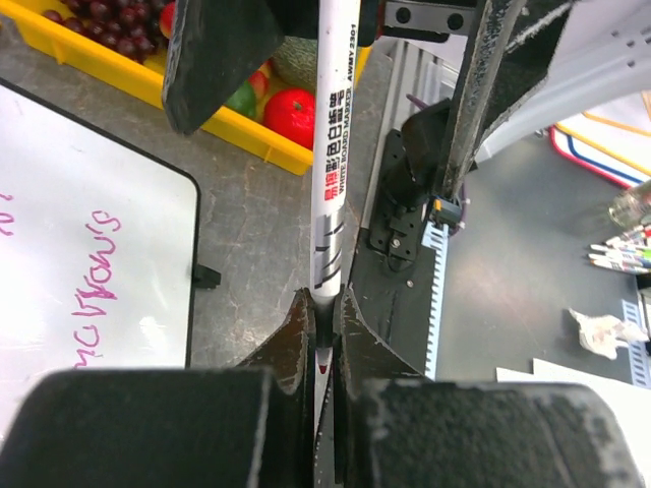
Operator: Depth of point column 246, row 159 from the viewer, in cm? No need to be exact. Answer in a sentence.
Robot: Point column 246, row 159 sits 49 cm from the camera.
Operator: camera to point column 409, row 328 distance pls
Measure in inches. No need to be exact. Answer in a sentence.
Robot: In this image, the depth of point column 409, row 328 is roughly 19 in.
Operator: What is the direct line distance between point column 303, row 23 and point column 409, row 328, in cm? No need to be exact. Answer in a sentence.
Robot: Between point column 303, row 23 and point column 409, row 328, the distance is 39 cm.
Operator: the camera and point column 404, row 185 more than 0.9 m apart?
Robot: No
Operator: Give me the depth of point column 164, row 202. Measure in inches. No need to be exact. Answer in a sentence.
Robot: Point column 164, row 202 sits 15 in from the camera.
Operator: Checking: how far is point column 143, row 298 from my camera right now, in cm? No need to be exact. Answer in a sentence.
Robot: From the viewpoint of this photo, point column 143, row 298 is 34 cm away.
